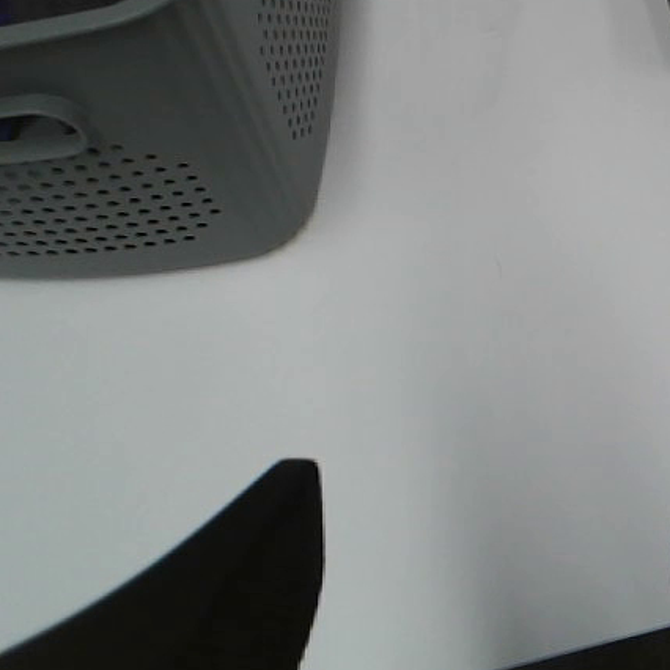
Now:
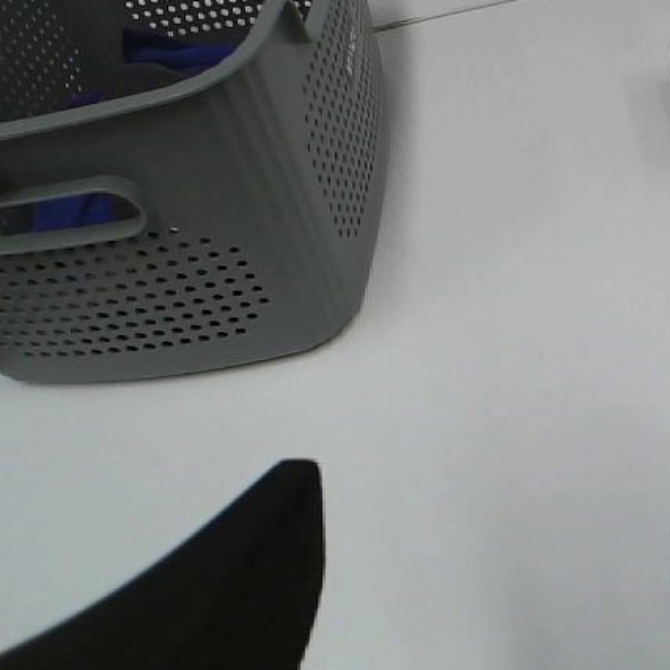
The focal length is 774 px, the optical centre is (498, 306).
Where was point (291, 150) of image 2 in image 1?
[245, 61]
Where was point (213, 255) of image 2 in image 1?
[159, 170]
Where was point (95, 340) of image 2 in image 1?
[31, 243]
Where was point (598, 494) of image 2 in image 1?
[554, 420]
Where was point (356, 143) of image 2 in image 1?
[309, 27]
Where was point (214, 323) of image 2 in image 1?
[161, 231]
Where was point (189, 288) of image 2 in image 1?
[134, 200]
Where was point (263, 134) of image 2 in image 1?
[215, 49]
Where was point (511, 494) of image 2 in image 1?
[472, 418]
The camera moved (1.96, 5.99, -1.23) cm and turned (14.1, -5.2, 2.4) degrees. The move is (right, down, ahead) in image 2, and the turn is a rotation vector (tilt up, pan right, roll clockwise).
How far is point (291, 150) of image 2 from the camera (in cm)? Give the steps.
Same point in image 1: (245, 61)
Lens distortion: small
With the camera's turn undone = (245, 61) rotated by (-14.1, 5.2, -2.4) degrees = (325, 271)
Parallax in y = 271 - 150 = 121 px
Pixels from centre = 271 - 306 = -35 px
Depth = (focal length × move down - pixels from centre × move ahead) / parallax = (774 × 5.99 - (-35) × (-1.23)) / 121 = (4636.26 - 43.05) / 121 = 4593.21 / 121 = 38.0 cm
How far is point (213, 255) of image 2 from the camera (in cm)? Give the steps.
Same point in image 1: (159, 170)
Lens distortion: small
With the camera's turn undone = (159, 170) rotated by (-14.1, 5.2, -2.4) degrees = (242, 376)
Parallax in y = 376 - 255 = 121 px
Pixels from centre = 376 - 306 = 70 px
Depth = (focal length × move down - pixels from centre × move ahead) / parallax = (774 × 5.99 - 70 × (-1.23)) / 121 = (4636.26 - (-86.1)) / 121 = 4722.36 / 121 = 39.0 cm
